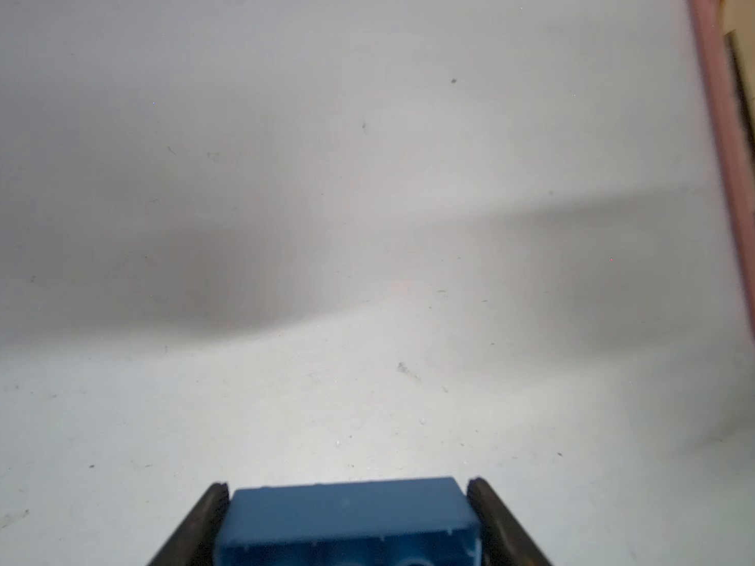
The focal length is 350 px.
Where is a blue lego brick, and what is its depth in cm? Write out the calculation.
Position in the image: (347, 547)
Edge pixels: (215, 546), (480, 546)
Apparent size = 480 − 215 = 265 px
True size ≈ 5.5 cm
Depth = focal length × true size / apparent size = 350 × 5.5 / 265 = 7.3 cm
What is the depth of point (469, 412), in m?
0.217
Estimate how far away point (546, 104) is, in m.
0.253
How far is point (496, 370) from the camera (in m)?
0.225
